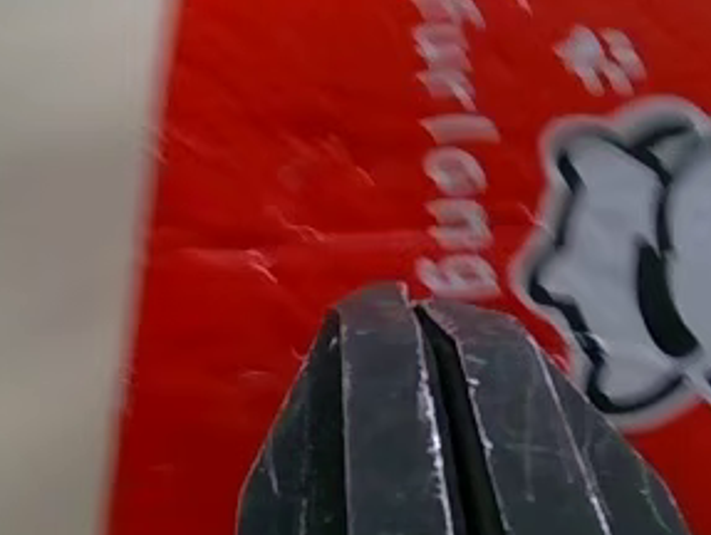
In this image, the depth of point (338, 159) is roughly 5 inches.
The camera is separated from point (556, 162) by 5 inches.
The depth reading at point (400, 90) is 5 inches.
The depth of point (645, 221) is 5 inches.
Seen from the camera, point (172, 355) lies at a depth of 5 inches.
